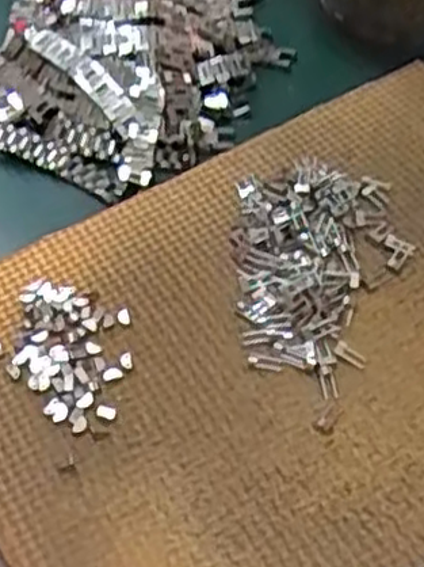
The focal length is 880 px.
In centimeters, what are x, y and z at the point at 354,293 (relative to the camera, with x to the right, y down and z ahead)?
(5.3, 0.4, 33.1)

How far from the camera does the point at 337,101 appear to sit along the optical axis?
39.7cm

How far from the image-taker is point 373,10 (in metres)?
0.42

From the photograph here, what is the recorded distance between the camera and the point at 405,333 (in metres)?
0.32

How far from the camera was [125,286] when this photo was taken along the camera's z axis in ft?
1.10

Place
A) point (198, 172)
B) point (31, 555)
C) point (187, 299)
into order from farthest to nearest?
point (198, 172)
point (187, 299)
point (31, 555)

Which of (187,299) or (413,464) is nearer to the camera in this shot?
(413,464)

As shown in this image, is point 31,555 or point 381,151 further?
point 381,151

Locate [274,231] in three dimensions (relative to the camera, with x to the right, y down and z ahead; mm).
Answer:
(24, -20, 347)

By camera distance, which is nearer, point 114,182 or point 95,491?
point 95,491

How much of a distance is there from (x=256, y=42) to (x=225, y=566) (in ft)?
0.85

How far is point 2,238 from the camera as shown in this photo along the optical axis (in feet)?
1.22

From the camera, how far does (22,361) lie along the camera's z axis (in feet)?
1.03

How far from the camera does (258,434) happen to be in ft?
0.98

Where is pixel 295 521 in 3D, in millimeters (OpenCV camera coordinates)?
(27, 75, 280)

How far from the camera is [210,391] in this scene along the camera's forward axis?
1.019ft

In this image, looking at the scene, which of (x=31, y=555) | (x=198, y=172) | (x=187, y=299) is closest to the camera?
(x=31, y=555)

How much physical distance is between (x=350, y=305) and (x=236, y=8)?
0.614ft

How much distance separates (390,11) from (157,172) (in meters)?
0.14

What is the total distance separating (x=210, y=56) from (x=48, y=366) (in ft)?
0.56

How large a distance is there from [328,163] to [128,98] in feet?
0.30

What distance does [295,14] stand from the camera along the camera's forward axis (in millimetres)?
452

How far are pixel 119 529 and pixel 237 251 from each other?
0.12m
